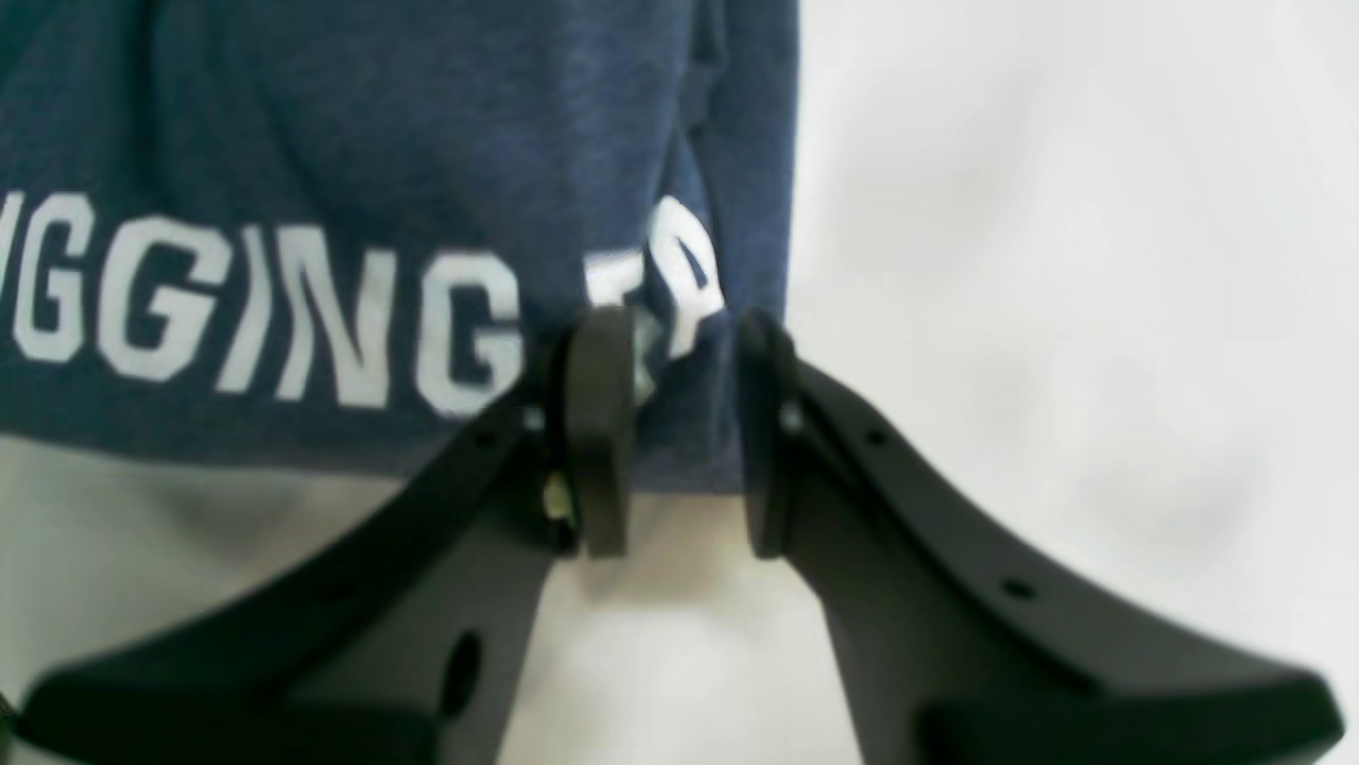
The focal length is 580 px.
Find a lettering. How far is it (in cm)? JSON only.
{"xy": [264, 309], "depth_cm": 12.7}
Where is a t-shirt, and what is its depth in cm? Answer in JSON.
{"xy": [319, 126], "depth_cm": 13.3}
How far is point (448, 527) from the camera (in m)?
0.066
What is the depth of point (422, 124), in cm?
13.3
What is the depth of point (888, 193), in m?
0.143
